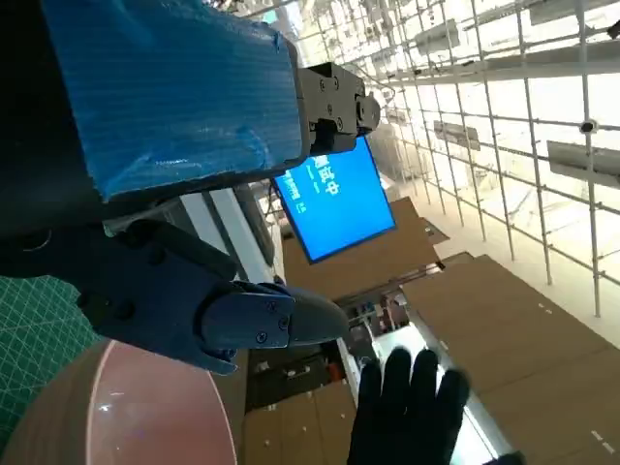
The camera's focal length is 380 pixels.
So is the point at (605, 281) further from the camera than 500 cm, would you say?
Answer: Nope.
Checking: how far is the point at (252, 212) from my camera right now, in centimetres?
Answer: The distance between the lens and the point at (252, 212) is 117.6 cm.
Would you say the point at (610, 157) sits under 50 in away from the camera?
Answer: Nope.
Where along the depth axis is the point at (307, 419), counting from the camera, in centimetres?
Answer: The z-distance from the camera to the point at (307, 419) is 260.8 cm.
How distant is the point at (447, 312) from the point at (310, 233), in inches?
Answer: Taking depth into account, the point at (310, 233) and the point at (447, 312) are 82.5 in apart.
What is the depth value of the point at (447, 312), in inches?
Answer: Seen from the camera, the point at (447, 312) lies at a depth of 117.7 in.
